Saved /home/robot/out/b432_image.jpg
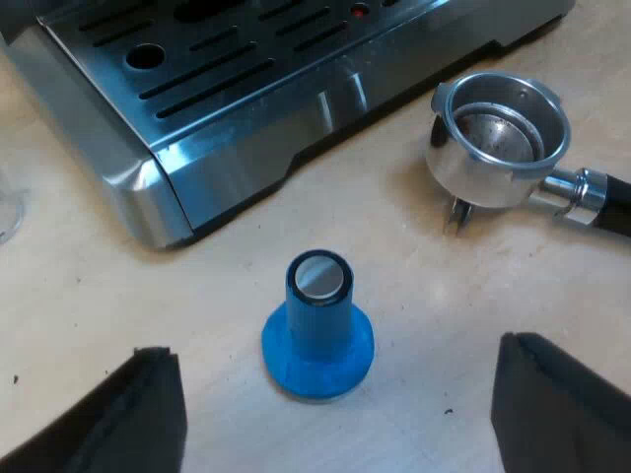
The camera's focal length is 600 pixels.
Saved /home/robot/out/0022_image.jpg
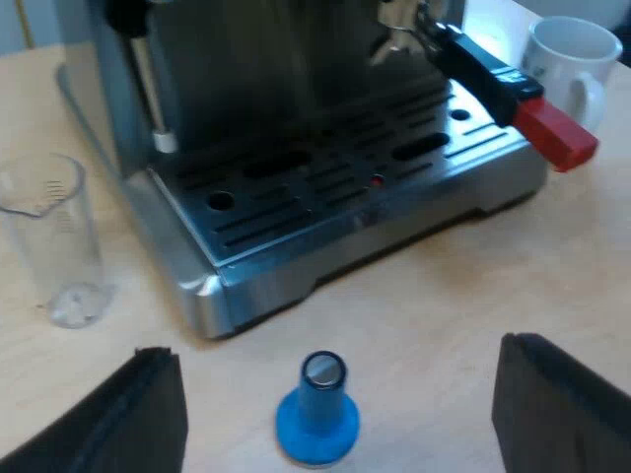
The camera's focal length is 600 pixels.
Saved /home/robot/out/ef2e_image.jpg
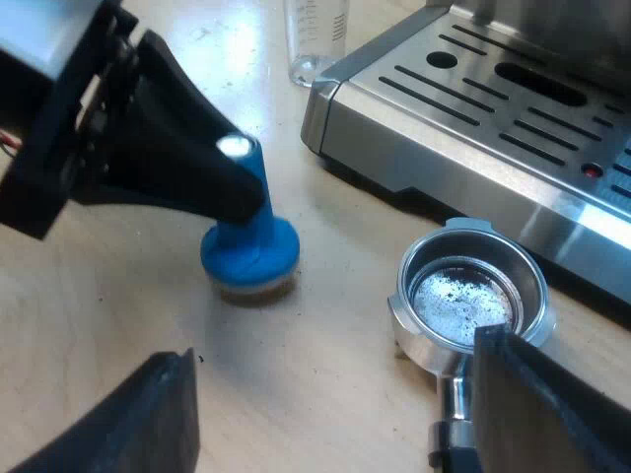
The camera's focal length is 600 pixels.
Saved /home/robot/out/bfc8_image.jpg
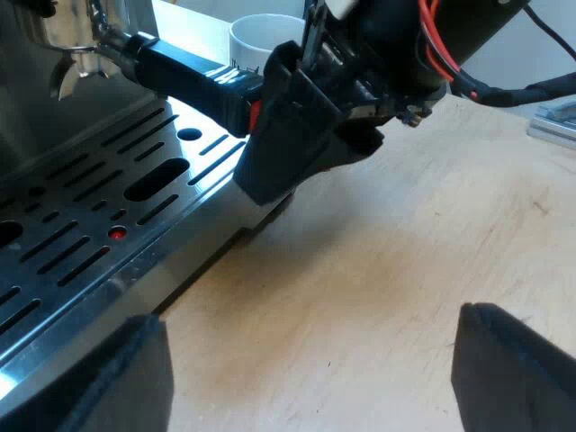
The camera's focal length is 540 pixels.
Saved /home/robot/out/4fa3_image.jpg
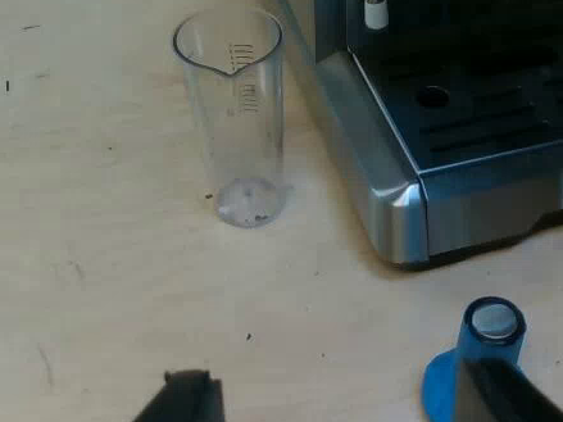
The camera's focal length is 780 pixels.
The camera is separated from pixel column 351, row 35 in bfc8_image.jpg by 9 in.
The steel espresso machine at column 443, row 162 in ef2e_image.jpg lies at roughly 12 in from the camera.
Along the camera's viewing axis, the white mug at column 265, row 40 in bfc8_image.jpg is 20 in out.
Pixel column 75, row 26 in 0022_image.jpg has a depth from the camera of 15 in.
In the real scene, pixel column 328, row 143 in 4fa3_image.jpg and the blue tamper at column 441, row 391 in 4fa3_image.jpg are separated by 7 in, point to point.
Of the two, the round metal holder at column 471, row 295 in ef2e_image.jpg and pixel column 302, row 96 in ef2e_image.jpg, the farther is pixel column 302, row 96 in ef2e_image.jpg.
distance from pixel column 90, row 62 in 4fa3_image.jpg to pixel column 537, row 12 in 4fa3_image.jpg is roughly 12 in
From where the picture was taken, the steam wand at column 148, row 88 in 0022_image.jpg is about 15 in away.
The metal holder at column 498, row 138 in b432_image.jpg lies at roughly 11 in from the camera.
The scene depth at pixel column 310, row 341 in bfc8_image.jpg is 14 in.
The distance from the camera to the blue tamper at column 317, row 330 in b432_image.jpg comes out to 9 in.
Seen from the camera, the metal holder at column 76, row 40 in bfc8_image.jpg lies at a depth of 11 in.
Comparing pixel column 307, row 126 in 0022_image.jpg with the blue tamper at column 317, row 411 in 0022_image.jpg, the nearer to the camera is the blue tamper at column 317, row 411 in 0022_image.jpg.
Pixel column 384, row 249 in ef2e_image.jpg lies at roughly 13 in from the camera.
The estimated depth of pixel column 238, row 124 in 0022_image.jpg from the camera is 18 in.
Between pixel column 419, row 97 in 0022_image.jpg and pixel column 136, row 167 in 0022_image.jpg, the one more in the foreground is pixel column 136, row 167 in 0022_image.jpg.
